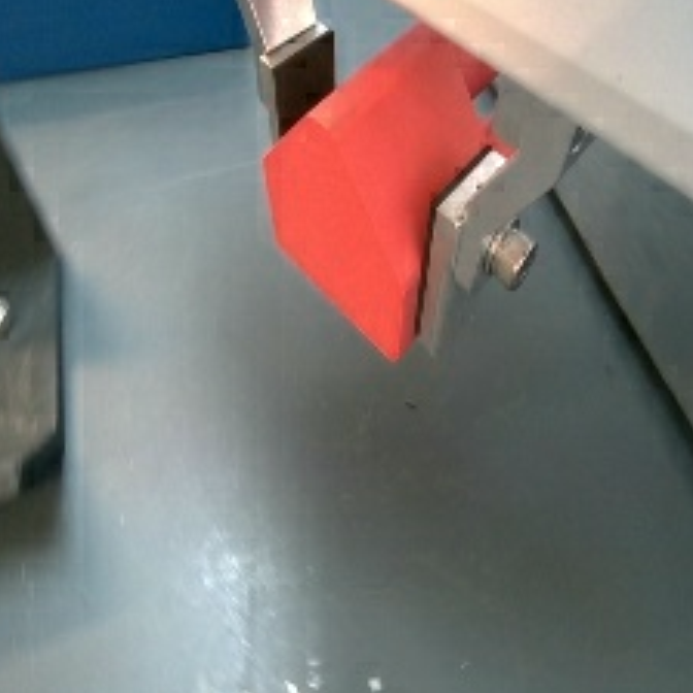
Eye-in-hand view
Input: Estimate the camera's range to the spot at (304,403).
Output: 20 cm
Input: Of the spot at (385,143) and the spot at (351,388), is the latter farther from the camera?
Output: Yes
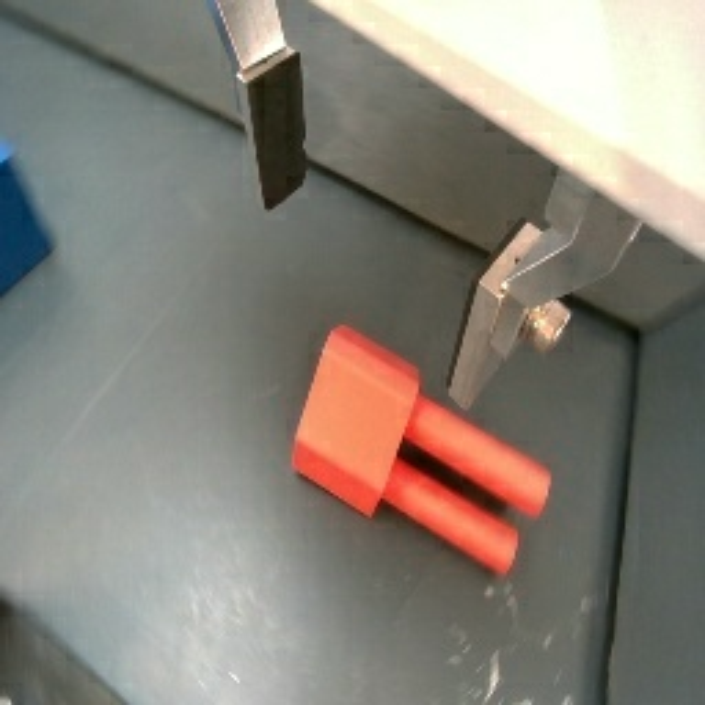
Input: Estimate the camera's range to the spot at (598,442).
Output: 23 cm
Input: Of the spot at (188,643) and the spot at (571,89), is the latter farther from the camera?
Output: No
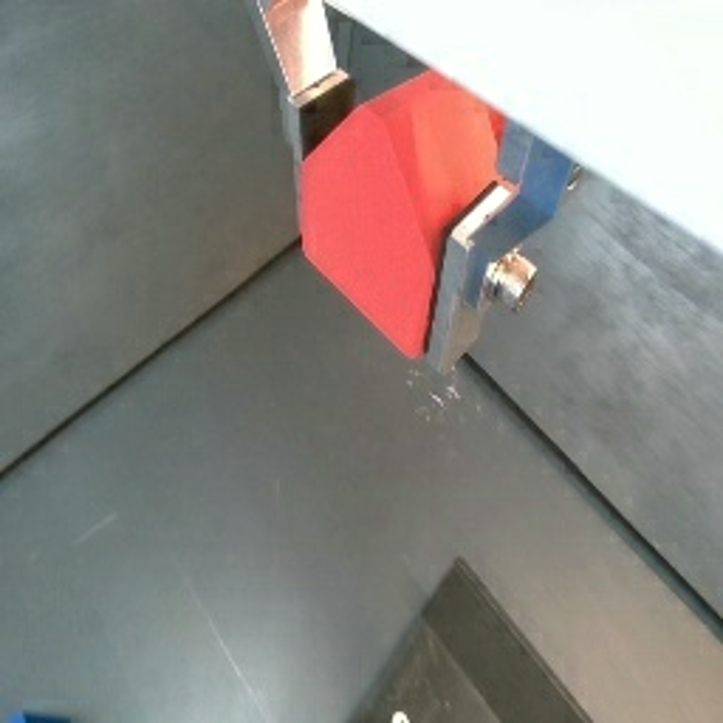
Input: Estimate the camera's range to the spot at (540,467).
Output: 35 cm
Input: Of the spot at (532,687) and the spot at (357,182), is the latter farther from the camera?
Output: No
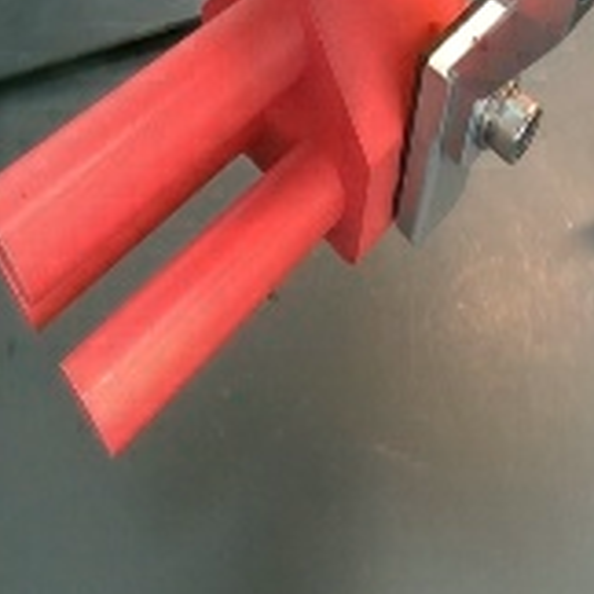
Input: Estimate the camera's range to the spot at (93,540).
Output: 18 cm
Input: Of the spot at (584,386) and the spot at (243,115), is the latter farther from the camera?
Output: No
